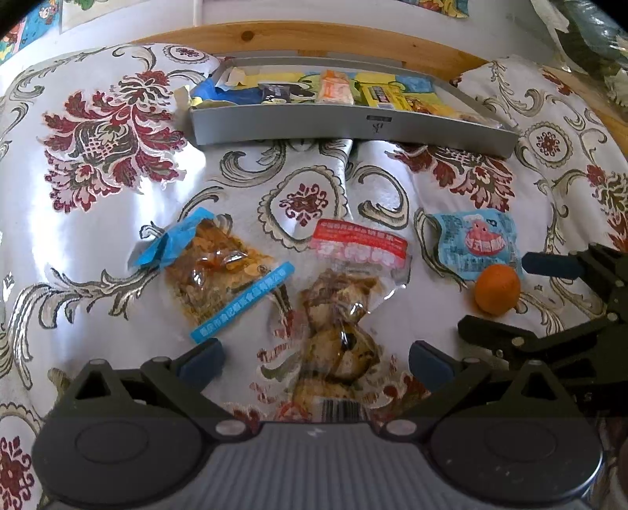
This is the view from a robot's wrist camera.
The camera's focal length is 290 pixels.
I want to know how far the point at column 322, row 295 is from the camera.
14.5 cm
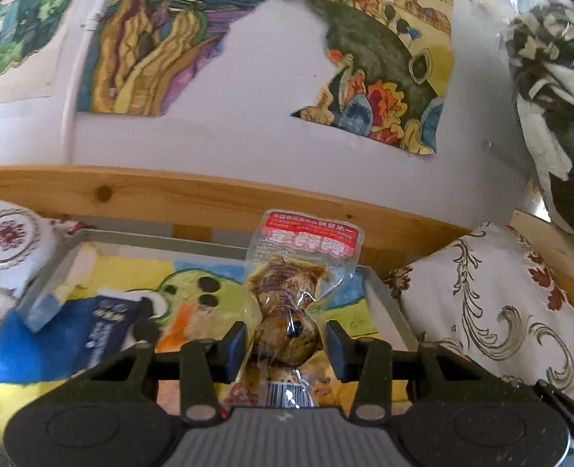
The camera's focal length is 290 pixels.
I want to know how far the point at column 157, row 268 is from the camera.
28.3 cm
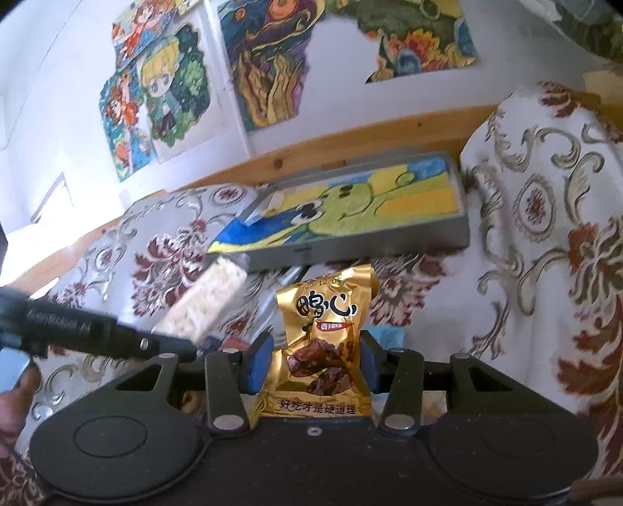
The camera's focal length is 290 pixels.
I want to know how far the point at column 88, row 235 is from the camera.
55.1 cm
